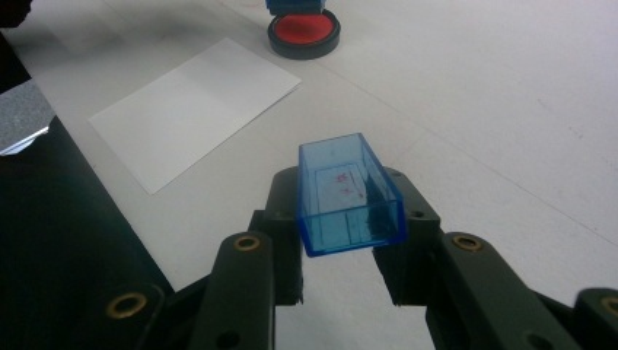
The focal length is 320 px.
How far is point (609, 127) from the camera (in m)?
0.232
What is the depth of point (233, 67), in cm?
29.0
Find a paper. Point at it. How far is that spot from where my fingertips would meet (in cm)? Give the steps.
Where the fingertips would meet: at (333, 193), depth ≈ 11.2 cm
Paper: at (194, 110), depth ≈ 26.2 cm
Forward = object depth - fingertip depth = 26.2 - 11.2 = 15.0 cm
Right of the fingertips ≈ -10.3 cm
Down from the fingertips ≈ -6.0 cm
Total distance = sqrt(forward^2 + right^2 + down^2) = sqrt(15.0^2 + (-10.3)^2 + (-6.0)^2) = 19.2 cm
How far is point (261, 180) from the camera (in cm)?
22.0
